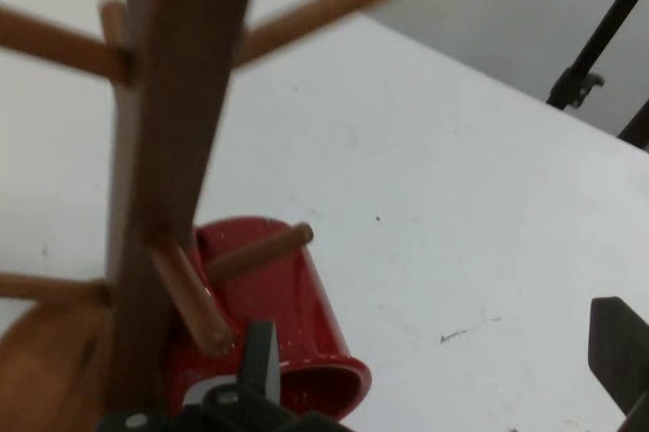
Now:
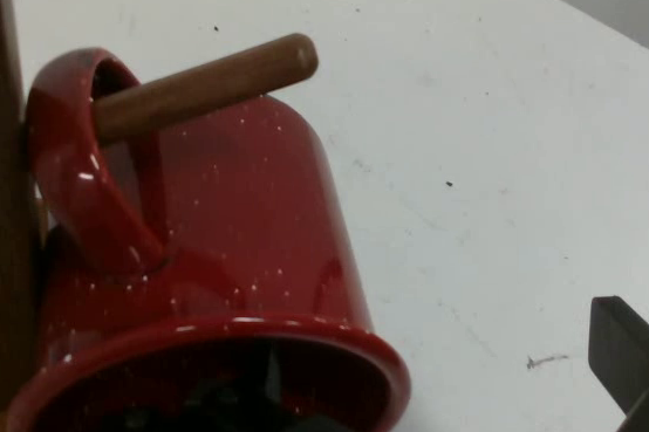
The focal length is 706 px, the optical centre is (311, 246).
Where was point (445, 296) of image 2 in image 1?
[383, 301]
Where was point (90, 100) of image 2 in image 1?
[203, 265]
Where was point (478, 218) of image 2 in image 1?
[399, 241]
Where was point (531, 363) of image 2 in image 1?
[442, 339]
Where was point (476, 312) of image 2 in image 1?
[404, 309]
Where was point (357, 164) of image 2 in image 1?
[311, 212]
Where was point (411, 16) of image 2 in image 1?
[334, 85]
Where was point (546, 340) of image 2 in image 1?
[451, 322]
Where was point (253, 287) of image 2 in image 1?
[289, 343]
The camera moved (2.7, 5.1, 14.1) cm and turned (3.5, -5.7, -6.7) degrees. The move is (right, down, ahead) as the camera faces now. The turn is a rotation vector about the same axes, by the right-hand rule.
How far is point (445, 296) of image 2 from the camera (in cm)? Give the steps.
Match in image 1: (383, 301)
Lens distortion: small
With the camera's turn undone = (383, 301) rotated by (-3.5, 5.7, 6.7) degrees = (446, 358)
Parallax in y = 358 - 296 = 62 px
Pixels from centre = 358 - 246 = 112 px
Depth = (focal length · move down - pixels from centre · move ahead) / parallax = (706 · 5.1 - 112 · 14.1) / 62 = (3600.6 - 1579.2) / 62 = 2021.4 / 62 = 32.6 cm
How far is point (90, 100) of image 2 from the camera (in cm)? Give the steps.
Match in image 1: (203, 265)
Lens distortion: small
With the camera's turn undone = (203, 265) rotated by (-3.5, 5.7, 6.7) degrees = (270, 299)
Parallax in y = 299 - 100 = 199 px
Pixels from centre = 299 - 246 = 53 px
Depth = (focal length · move down - pixels from centre · move ahead) / parallax = (706 · 5.1 - 53 · 14.1) / 199 = (3600.6 - 747.3) / 199 = 2853.3 / 199 = 14.3 cm
